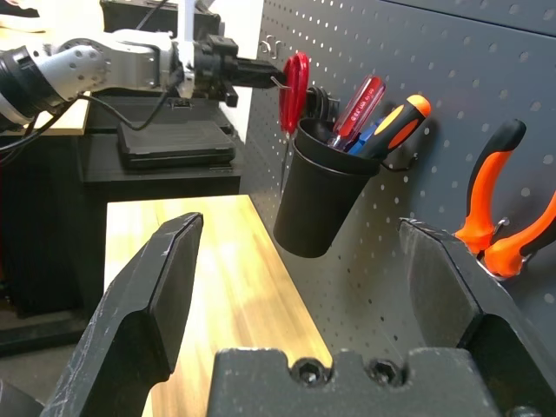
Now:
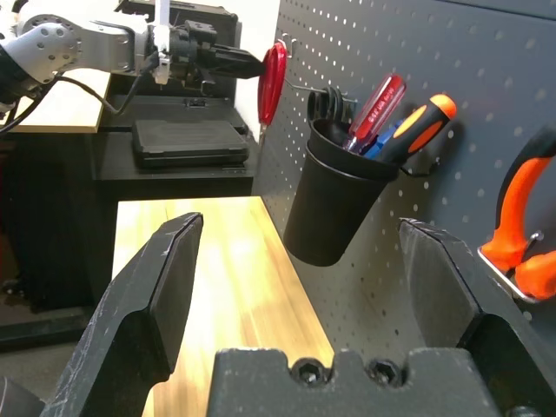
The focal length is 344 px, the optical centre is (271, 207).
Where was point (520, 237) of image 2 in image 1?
[488, 223]
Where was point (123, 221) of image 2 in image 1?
[113, 222]
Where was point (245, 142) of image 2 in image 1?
[231, 142]
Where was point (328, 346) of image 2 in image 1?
[318, 336]
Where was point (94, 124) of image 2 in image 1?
[80, 126]
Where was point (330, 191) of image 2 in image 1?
[317, 186]
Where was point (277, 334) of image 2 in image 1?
[269, 328]
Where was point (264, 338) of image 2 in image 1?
[257, 333]
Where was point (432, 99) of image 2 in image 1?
[409, 99]
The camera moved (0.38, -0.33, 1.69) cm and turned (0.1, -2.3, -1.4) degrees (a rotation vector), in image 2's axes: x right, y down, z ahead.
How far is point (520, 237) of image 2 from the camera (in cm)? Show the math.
Same point in image 1: (488, 223)
Lens distortion: small
Corrected for the turn = (488, 223) rotated by (-0.1, 2.3, 1.4) degrees = (507, 230)
Shift in x = 507 - 520 = -13 px
Pixels from centre = 507 - 271 = 236 px
Depth = (focal length * move right - pixels from centre * move ahead) / shift = (344 * 0.38 - 236 * 1.69) / (-13) = (130.72 - 398.84) / (-13) = -268.12 / (-13) = 20.6 cm
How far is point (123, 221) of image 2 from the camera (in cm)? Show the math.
Same point in image 1: (113, 222)
Lens distortion: small
Corrected for the turn = (113, 222) rotated by (-0.1, 2.3, 1.4) degrees = (129, 219)
Shift in x = 129 - 123 = 6 px, too small to triangulate
Depth ~ 62.1 cm
